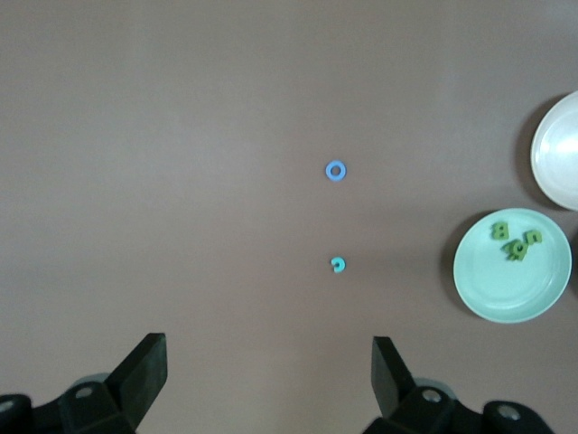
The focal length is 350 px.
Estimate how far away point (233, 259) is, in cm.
62.1
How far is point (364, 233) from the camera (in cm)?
61.2
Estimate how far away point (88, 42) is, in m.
0.58
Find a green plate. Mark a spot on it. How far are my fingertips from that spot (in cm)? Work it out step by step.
Where the fingertips would meet: at (269, 353), depth ≈ 16.4 cm
Green plate: at (504, 289), depth ≈ 61.3 cm
Forward = object depth - fingertip depth = 61.3 - 16.4 = 44.9 cm
Right of the fingertips ≈ 38.5 cm
Down from the fingertips ≈ 5.9 cm
Distance = sqrt(forward^2 + right^2 + down^2) = sqrt(44.9^2 + 38.5^2 + 5.9^2) = 59.4 cm
